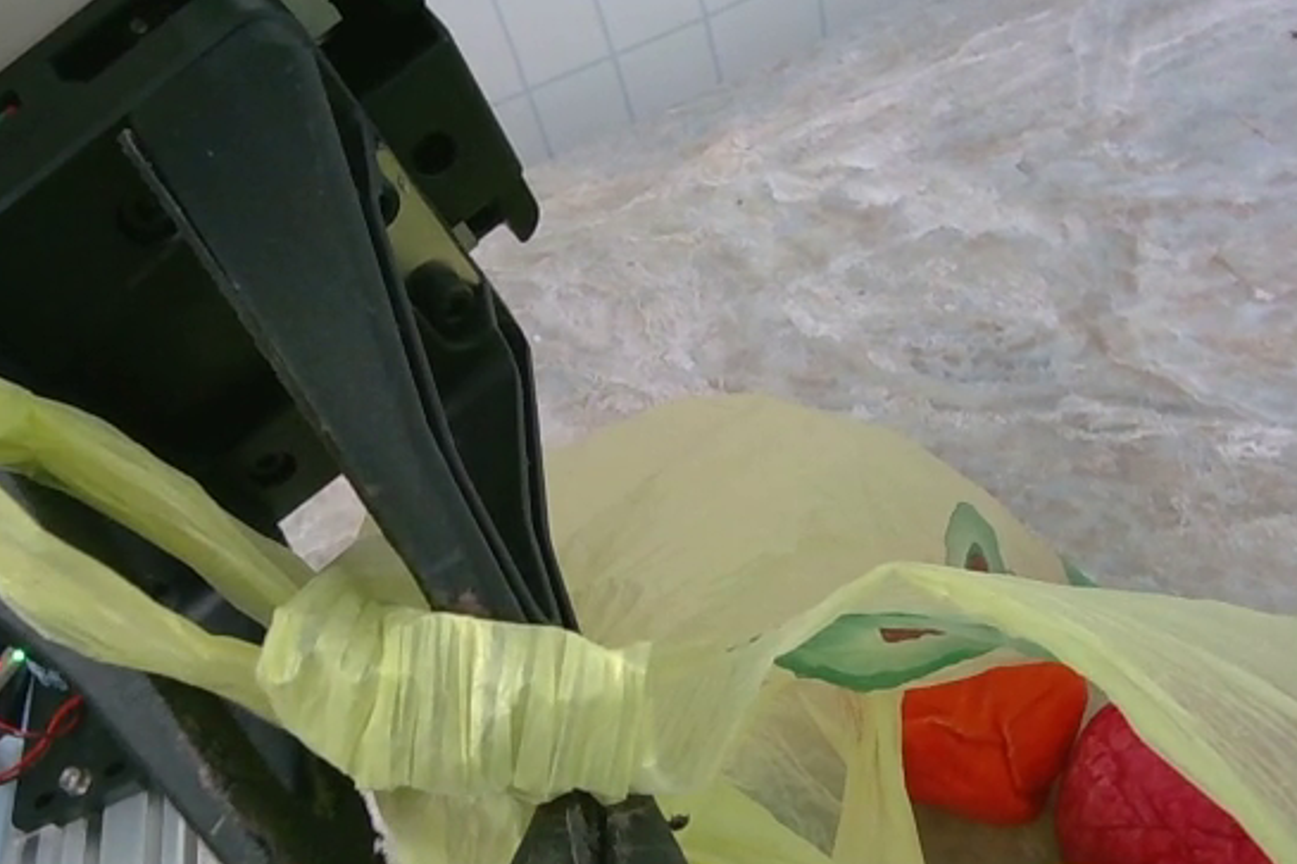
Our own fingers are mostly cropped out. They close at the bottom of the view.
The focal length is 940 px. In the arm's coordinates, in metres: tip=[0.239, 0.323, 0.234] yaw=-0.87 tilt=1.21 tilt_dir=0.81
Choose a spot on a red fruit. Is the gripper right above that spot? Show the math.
Red fruit: at (1136, 824)
Spot straight below the gripper: (597, 822)
Gap right in the image ≈ 0.090 m
Gap up in the image ≈ 0.055 m
Image right, in the arm's axes = (cos(yaw), sin(yaw)) = (cos(-0.87), sin(-0.87)) = (0.645, -0.764)
Image up, in the arm's axes = (-sin(yaw), cos(yaw)) = (0.764, 0.645)
Move = gap right * image right + gap up * image up = 0.090 * (0.645, -0.764) + 0.055 * (0.764, 0.645) = (0.100, -0.033) m
New position = tip + move = (0.239, 0.323) + (0.100, -0.033) = (0.339, 0.290) m
Distance to move = sqrt(0.100^2 + (-0.033)^2) = 0.105 m
Lined up (within 0.02 m)? 0.105 >= 0.02, so no
